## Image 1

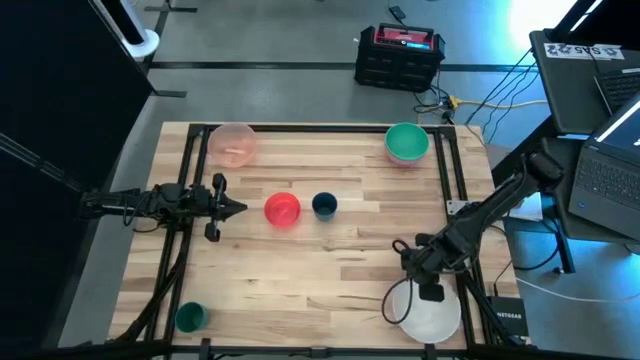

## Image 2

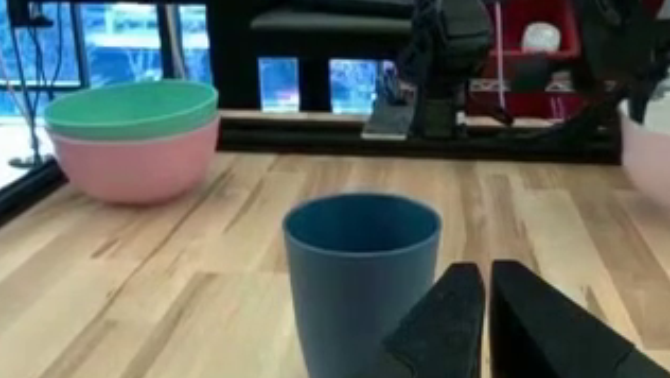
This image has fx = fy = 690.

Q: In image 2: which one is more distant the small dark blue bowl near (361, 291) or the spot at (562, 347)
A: the small dark blue bowl near (361, 291)
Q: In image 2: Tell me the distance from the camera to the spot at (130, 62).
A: 354.8 cm
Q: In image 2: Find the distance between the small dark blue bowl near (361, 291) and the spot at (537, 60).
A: 36.1 cm
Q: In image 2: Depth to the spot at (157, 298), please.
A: 48.5 cm
